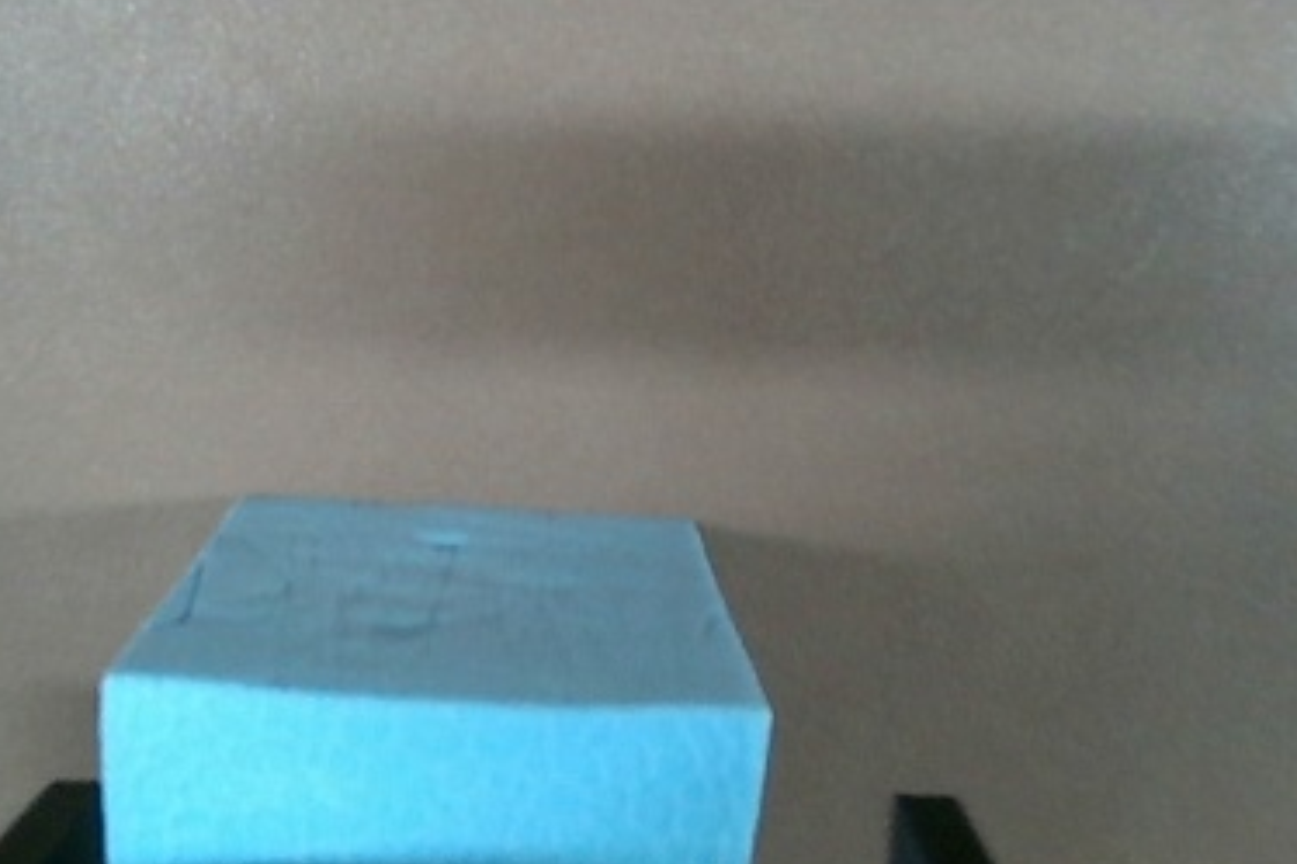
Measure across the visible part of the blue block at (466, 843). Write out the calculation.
Real size ≈ 5.5 cm
Edges: (109, 843), (750, 843)
Apparent size = 750 - 109 = 641 px
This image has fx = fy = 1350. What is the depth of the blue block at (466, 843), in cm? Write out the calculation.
Distance = focal length × real size / apparent size = 1350 × 5.5 / 641 = 11.6 cm
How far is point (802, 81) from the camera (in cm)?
16.7
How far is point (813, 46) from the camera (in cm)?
16.7
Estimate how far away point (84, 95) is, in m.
0.16
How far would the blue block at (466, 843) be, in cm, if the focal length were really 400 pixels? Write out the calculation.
Distance = focal length × real size / apparent size = 400 × 5.5 / 641 = 3.4 cm
